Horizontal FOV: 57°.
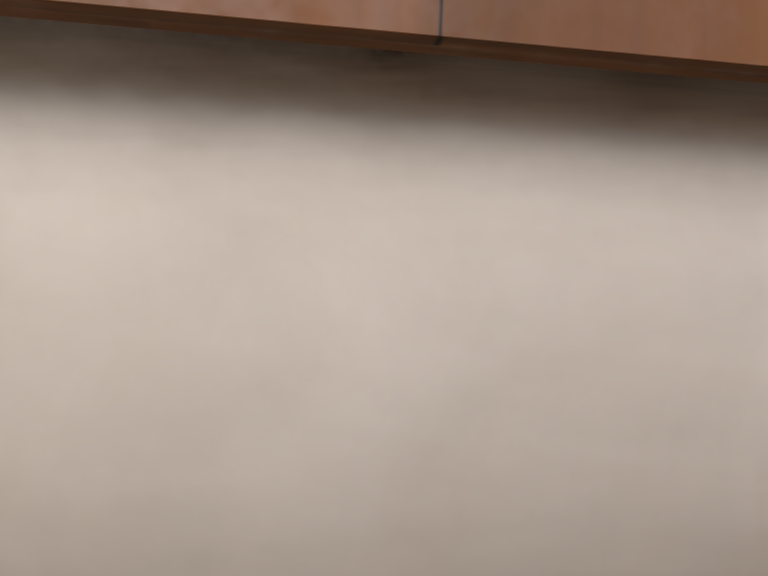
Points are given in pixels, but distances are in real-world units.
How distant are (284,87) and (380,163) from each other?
0.150 m

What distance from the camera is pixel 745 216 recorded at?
92.5cm

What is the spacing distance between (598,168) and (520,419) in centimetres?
33.6

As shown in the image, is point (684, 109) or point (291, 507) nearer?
point (291, 507)

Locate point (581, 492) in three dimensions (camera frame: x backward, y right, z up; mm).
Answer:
(-880, 247, -256)

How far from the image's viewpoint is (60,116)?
832 millimetres

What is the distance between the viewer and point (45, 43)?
0.835m

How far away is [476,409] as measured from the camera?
87.0 cm

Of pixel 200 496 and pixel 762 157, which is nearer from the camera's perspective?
pixel 200 496

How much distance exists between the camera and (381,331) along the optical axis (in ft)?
2.828

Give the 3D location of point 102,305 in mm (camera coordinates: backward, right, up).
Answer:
(-826, -331, -21)

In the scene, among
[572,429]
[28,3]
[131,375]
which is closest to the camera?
[28,3]

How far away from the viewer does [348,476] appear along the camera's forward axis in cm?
84.8

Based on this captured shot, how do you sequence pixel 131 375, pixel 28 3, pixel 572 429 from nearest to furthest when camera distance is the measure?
pixel 28 3 → pixel 131 375 → pixel 572 429

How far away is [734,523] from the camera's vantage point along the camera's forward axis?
0.900 m

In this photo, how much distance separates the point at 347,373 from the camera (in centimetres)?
85.4

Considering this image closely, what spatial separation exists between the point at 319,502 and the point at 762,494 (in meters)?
0.569

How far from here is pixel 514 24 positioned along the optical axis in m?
0.772

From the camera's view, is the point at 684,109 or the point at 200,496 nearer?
the point at 200,496

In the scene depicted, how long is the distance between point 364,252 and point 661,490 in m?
0.482

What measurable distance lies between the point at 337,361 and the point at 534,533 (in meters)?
0.324

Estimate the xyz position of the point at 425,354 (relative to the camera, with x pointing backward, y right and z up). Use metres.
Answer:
(-0.867, 0.051, -0.082)

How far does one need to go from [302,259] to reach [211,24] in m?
0.281
